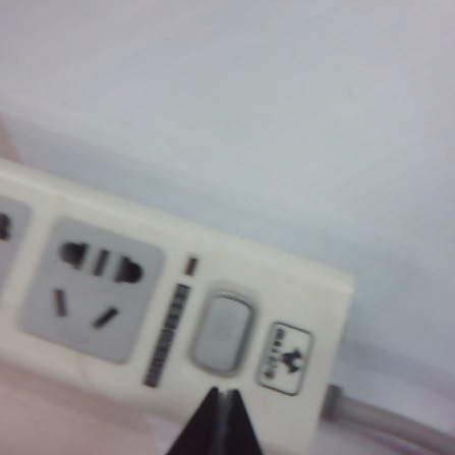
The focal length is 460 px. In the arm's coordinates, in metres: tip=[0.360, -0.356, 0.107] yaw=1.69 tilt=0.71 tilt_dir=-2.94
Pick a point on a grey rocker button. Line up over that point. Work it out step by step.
Grey rocker button: at (218, 334)
Going straight down, the gripper lands at: (243, 372)
Gap right in the image: about -0.008 m
Gap up in the image: about 0.010 m
Image right, in the arm's axes = (cos(yaw), sin(yaw)) = (cos(1.69), sin(1.69)) = (-0.119, 0.993)
Image up, in the arm's axes = (-sin(yaw), cos(yaw)) = (-0.993, -0.119)
Move = gap right * image right + gap up * image up = -0.008 * (-0.119, 0.993) + 0.010 * (-0.993, -0.119) = (-0.009, -0.009) m
Target = tip + move = (0.360, -0.356) + (-0.009, -0.009) = (0.351, -0.365) m
Length of the move = sqrt((-0.009)^2 + (-0.009)^2) = 0.013 m
Already lined up (within 0.02 m)? 0.013 < 0.02, so yes
